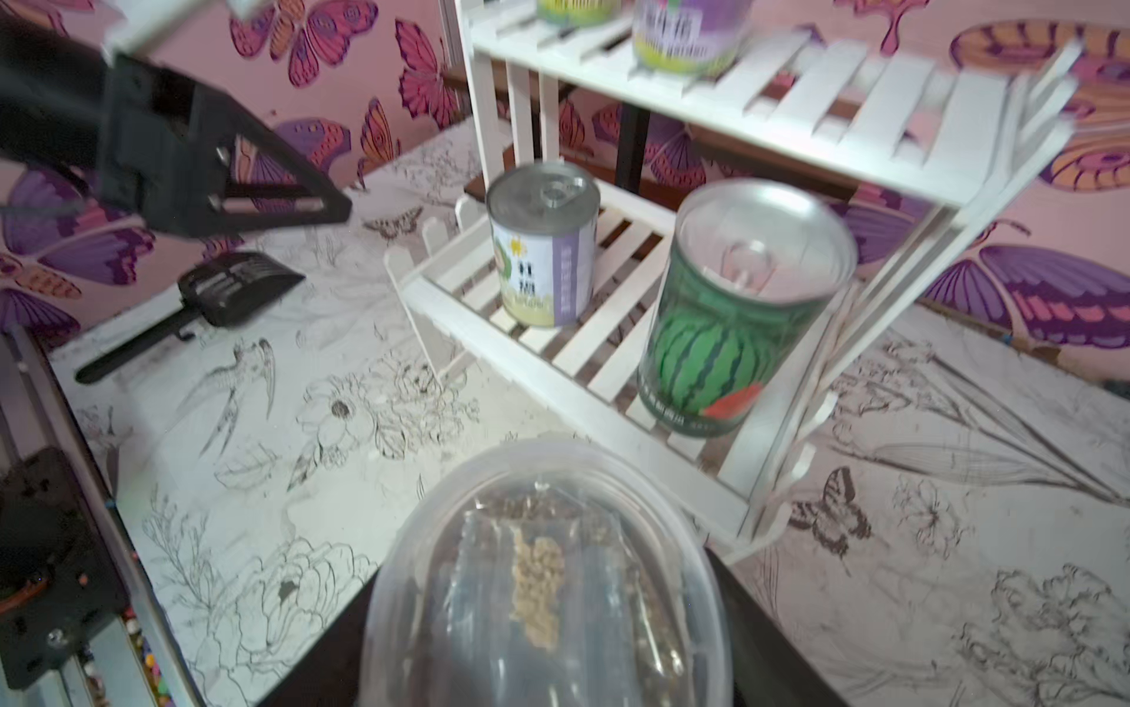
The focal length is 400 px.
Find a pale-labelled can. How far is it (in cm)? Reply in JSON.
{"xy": [543, 200], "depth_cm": 25.9}
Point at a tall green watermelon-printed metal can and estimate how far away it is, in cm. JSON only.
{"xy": [763, 248], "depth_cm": 17.6}
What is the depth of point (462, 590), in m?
0.08
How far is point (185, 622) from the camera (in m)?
0.32
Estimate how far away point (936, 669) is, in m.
0.29
